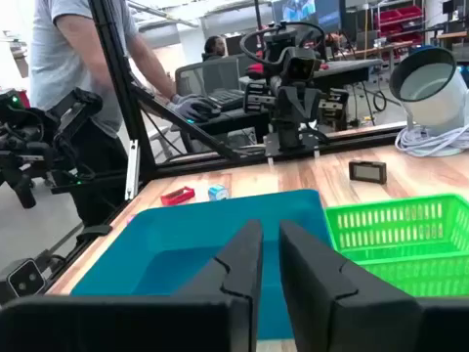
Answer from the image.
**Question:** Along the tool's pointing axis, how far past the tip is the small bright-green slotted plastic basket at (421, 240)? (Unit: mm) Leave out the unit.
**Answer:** 231

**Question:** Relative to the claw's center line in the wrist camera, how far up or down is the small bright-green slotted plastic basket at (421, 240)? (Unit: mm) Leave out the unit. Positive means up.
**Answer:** -145

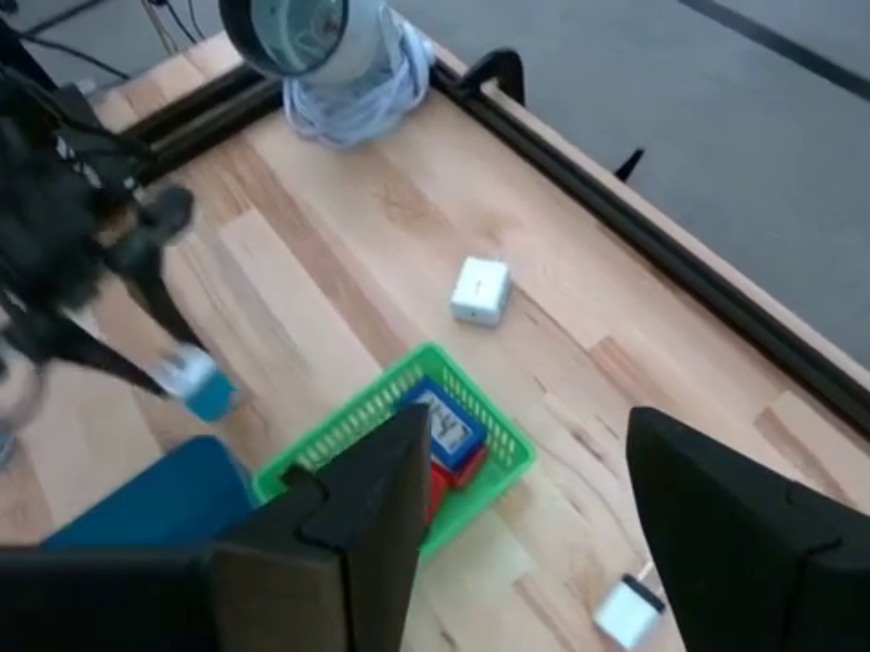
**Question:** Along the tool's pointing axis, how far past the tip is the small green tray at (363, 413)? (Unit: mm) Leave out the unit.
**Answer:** 267

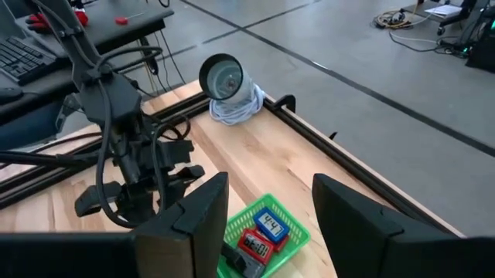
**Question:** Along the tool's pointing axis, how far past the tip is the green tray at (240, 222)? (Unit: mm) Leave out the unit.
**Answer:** 281

